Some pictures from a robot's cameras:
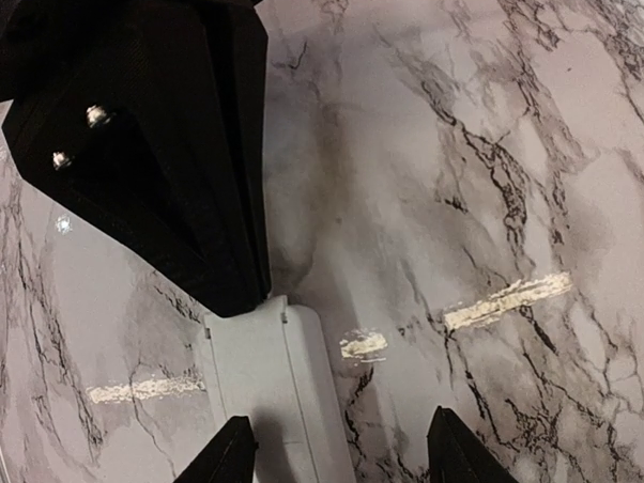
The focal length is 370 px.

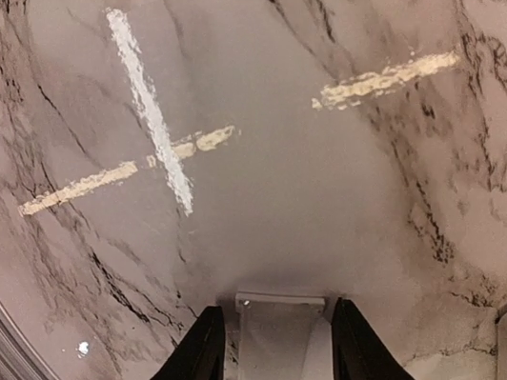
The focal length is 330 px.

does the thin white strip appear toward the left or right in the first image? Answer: Right.
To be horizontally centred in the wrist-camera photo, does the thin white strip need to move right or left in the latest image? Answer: Right.
